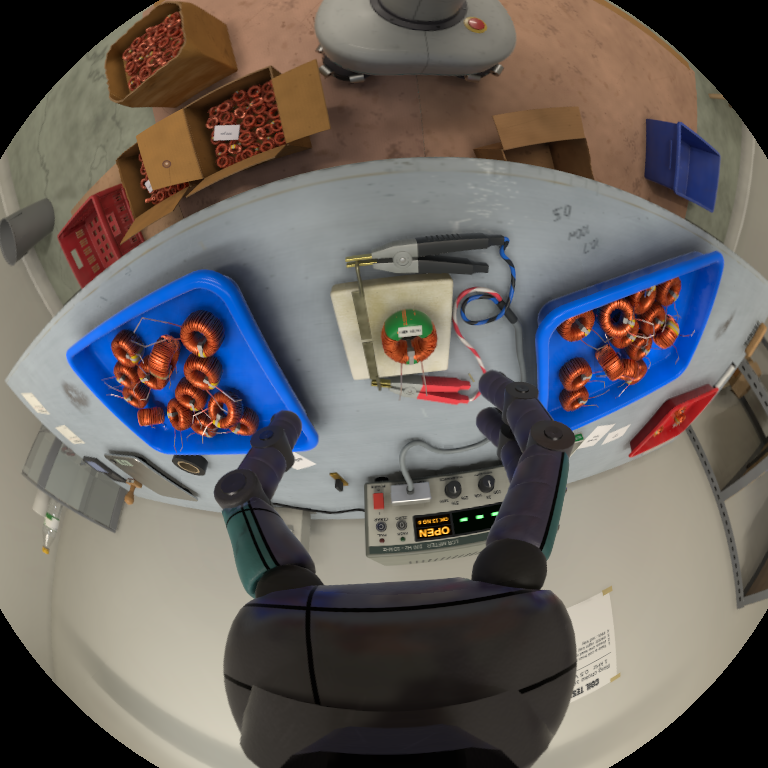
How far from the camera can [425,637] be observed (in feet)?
0.065

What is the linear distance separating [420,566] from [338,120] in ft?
3.836

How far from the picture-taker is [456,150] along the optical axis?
21.59 inches

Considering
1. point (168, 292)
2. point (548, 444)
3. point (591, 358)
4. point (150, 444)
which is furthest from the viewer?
point (150, 444)

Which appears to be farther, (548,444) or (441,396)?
(441,396)

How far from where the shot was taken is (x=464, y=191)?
0.122 meters

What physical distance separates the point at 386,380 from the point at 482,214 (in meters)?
0.150

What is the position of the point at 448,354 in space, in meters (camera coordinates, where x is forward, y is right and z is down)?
(0.199, 0.049, -0.022)

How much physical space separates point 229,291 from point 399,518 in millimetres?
335

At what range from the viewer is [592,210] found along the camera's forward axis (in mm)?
118

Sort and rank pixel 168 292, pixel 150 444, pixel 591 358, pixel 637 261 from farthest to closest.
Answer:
1. pixel 150 444
2. pixel 591 358
3. pixel 637 261
4. pixel 168 292

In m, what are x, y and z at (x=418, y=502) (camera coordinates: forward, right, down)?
(0.344, 0.048, 0.164)

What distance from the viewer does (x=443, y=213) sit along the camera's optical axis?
133 mm

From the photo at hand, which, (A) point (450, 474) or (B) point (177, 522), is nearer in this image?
(A) point (450, 474)

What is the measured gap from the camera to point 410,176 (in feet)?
0.380

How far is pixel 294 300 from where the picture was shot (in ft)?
0.565

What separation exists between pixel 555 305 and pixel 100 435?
0.732 m

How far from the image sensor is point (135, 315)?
12.4 centimetres

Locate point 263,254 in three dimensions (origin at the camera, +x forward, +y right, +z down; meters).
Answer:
(0.144, -0.076, -0.082)

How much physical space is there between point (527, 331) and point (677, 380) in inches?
16.20

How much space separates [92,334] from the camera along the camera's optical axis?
126mm

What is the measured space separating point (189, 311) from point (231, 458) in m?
0.261

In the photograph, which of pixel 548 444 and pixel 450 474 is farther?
pixel 450 474
